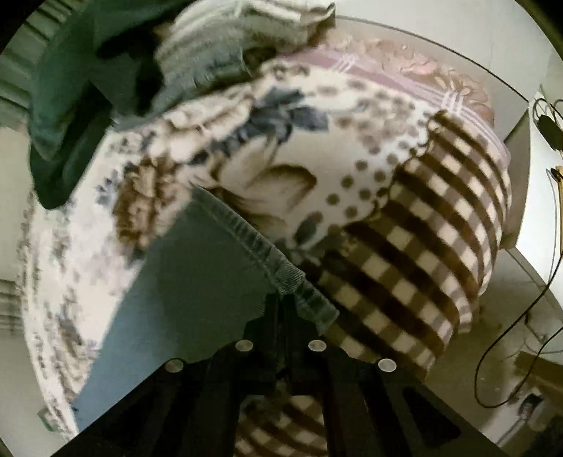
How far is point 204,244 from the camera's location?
22.6 cm

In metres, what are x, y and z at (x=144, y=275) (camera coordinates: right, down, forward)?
(-0.178, 0.058, 0.249)

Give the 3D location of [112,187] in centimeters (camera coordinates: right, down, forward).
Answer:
(-31.4, -8.1, 33.2)

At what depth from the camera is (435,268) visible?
0.496 ft

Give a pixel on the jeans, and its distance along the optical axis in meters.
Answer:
(194, 272), 0.222 meters

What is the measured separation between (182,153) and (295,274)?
23.4 centimetres

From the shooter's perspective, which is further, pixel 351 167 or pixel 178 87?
pixel 178 87

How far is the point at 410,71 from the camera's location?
0.728 ft

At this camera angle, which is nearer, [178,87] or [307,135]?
[307,135]

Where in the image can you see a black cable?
(515, 323)

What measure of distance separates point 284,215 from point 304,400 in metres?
0.167

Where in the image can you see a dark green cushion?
(69, 104)

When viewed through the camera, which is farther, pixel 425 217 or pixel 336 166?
pixel 336 166

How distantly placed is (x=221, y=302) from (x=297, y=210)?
11.2 cm

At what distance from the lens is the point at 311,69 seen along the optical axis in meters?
0.261

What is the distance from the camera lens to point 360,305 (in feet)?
0.541

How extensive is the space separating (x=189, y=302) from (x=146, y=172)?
0.221 meters

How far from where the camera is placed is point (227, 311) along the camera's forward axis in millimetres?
196

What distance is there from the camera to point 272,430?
147 mm

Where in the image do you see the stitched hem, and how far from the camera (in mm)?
[261,250], 194 mm

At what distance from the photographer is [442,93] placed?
0.198 meters
